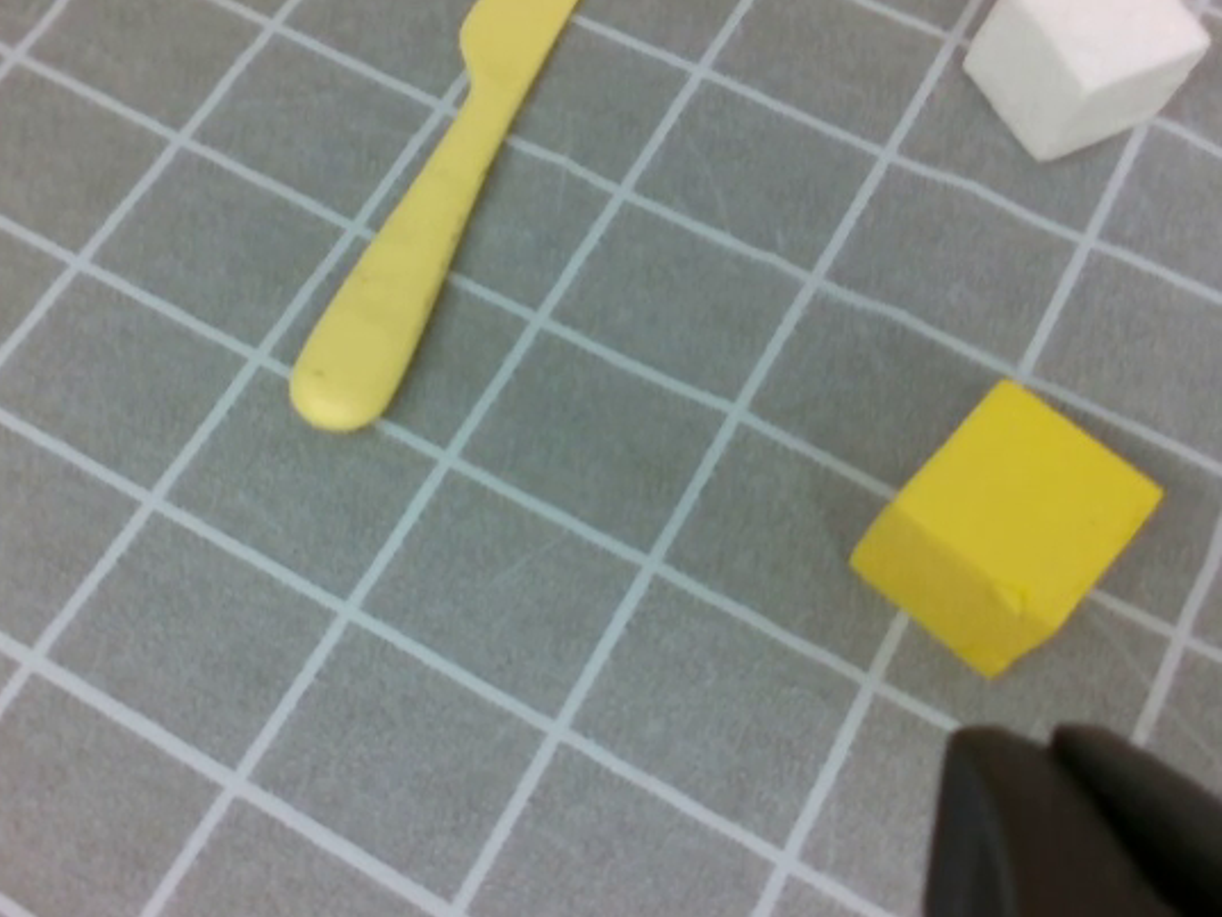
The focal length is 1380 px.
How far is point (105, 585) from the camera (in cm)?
27.0
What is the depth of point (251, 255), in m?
0.30
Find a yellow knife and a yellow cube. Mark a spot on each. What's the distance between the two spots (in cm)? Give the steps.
Yellow knife: pixel (353, 360), depth: about 28.1 cm
Yellow cube: pixel (1018, 515), depth: about 24.0 cm
Difference across the image: about 12.3 cm
Depth difference = 28.1 - 24.0 = 4.1 cm
Total distance = sqrt(difference across the image^2 + depth difference^2) = sqrt(12.3^2 + 4.1^2) = 13.0 cm
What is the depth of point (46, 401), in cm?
28.6
